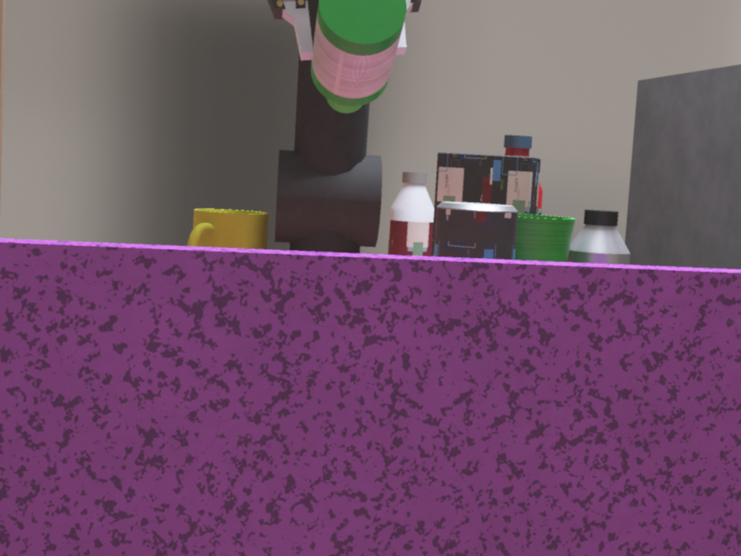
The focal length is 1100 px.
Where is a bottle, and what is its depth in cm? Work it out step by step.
Pixel: (355, 49)
Edge pixels: (313, 49), (394, 58)
Apparent size = √((394 - 313)² + (58 - 49)²) = 81 px
True size ≈ 5.6 cm
Distance = focal length × true size / apparent size = 1100 × 5.6 / 81 = 76.0 cm
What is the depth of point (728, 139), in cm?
155.3
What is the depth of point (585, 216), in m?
0.986
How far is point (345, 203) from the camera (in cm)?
107.9
